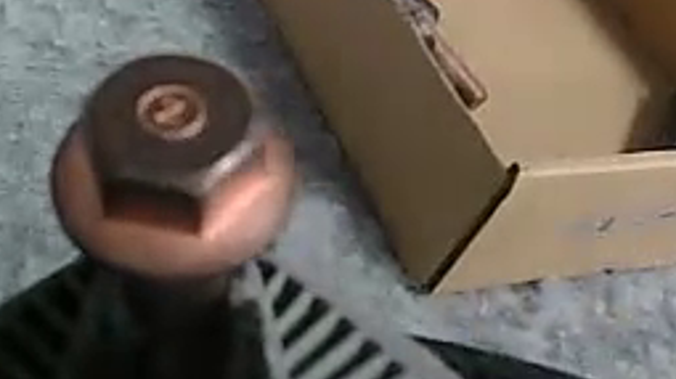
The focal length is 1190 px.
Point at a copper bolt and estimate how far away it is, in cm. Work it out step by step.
Position in the image: (170, 173)
Edge pixels: (76, 122), (282, 225)
Size in the image = sqrt((282 - 76)^2 + (225 - 122)^2) = 230 px
Physical size: about 2.1 cm
Distance = focal length * physical size / size in the image = 1190 * 2.1 / 230 = 10.9 cm
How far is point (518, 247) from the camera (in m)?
0.319
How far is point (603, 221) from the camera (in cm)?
32.5
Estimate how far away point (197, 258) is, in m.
0.106
